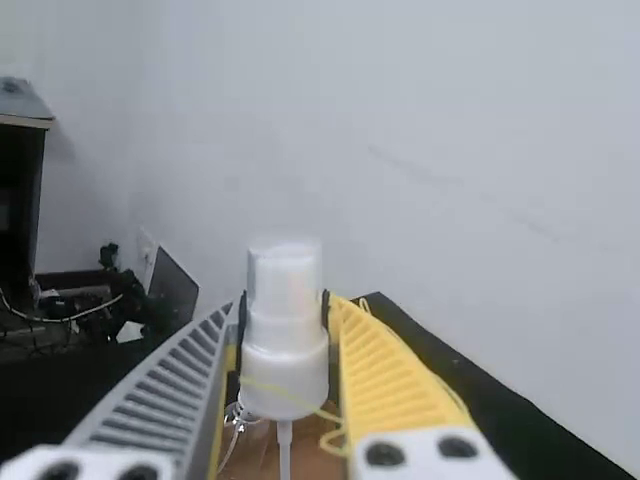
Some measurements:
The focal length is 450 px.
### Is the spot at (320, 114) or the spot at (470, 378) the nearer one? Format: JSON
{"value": "spot at (470, 378)"}

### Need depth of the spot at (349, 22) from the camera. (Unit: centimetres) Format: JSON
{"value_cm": 82.7}

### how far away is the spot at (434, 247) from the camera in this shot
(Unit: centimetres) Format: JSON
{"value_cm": 75.1}

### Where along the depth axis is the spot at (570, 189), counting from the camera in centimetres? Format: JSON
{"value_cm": 60.0}

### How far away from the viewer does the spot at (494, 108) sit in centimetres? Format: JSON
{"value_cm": 66.0}

